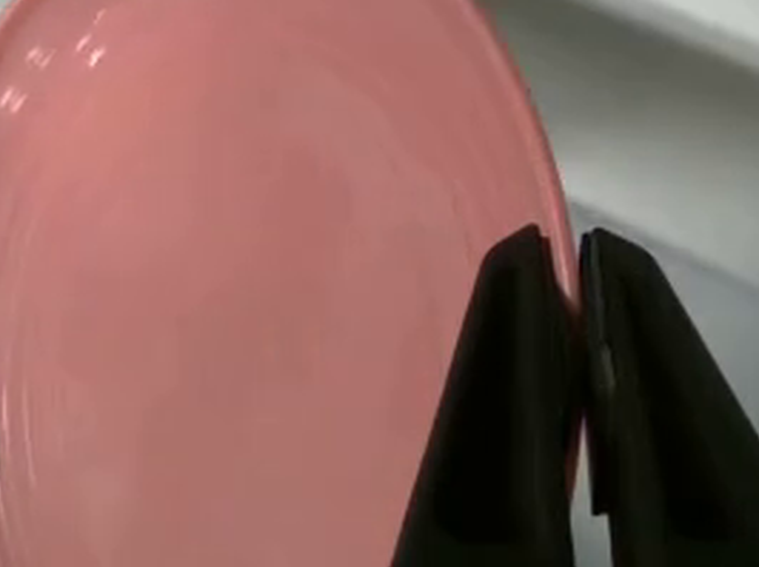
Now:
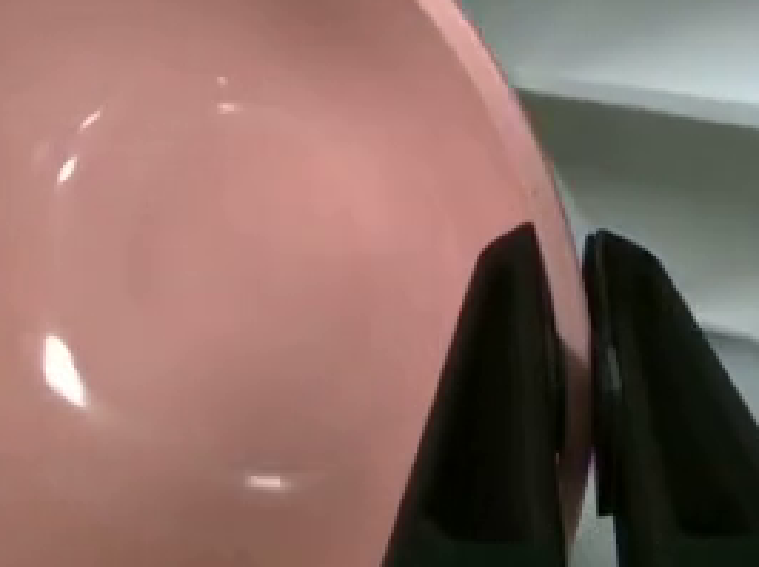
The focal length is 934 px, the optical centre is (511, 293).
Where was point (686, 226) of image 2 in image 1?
[519, 55]
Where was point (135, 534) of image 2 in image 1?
out of view
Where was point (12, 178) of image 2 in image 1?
out of view
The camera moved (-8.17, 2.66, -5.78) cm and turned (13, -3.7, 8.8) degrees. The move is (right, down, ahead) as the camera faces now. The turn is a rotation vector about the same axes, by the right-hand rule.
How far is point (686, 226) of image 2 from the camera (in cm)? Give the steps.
Same point in image 1: (519, 55)
Lens distortion: small
With the camera's turn undone = (519, 55) rotated by (-13, 3.7, -8.8) degrees = (559, 268)
Parallax in x = 559 - 686 = -127 px
Pixels from centre = 559 - 511 = 48 px
Depth = (focal length * move right - pixels from centre * move ahead) / parallax = (934 * (-8.17) - 48 * (-5.78)) / (-127) = (-7630.78 - (-277.44)) / (-127) = -7353.34 / (-127) = 57.9 cm
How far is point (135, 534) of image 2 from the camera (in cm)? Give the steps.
Same point in image 1: out of view, so can't triangulate
Depth by eye ≈ 17.6 cm
